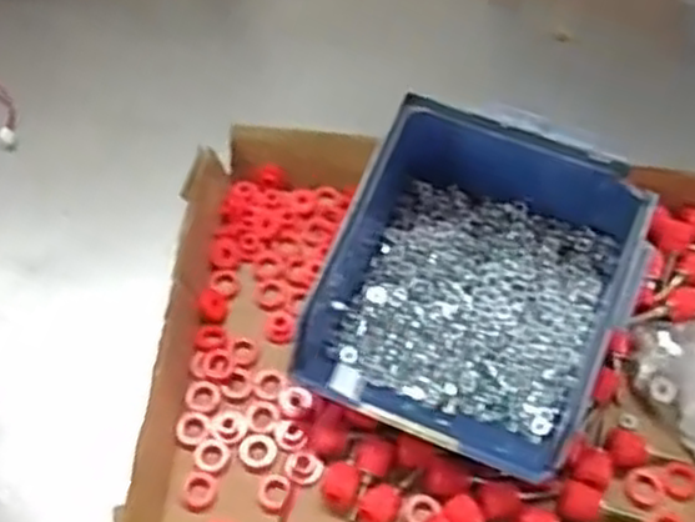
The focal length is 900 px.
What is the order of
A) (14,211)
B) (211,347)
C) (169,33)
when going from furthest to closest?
(169,33) > (14,211) > (211,347)

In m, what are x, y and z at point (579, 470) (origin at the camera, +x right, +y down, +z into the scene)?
(0.100, 0.090, 0.390)

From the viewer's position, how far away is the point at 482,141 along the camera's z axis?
0.450 m

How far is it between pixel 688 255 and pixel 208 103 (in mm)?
304

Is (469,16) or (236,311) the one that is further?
(469,16)

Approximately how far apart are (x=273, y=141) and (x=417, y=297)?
0.371ft

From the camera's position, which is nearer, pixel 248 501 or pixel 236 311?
pixel 248 501

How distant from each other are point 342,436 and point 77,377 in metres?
0.141

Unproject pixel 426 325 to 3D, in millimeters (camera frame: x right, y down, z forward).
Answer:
(37, 30, 423)

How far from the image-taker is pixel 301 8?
59.6 cm

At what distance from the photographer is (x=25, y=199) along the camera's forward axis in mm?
497

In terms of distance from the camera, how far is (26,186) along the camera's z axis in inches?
19.72

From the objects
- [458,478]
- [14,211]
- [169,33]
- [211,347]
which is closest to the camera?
[458,478]

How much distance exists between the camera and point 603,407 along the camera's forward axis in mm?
416

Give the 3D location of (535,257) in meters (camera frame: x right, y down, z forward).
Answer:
(0.091, -0.002, 0.437)

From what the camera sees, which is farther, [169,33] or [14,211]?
[169,33]

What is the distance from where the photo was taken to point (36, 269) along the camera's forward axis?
475 mm

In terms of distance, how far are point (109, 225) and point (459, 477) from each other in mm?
245

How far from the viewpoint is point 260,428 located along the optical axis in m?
0.407

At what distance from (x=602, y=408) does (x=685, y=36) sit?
0.931ft

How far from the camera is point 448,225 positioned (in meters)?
0.445

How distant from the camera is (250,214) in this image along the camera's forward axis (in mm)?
466

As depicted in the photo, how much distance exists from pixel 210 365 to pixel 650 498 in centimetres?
20.6
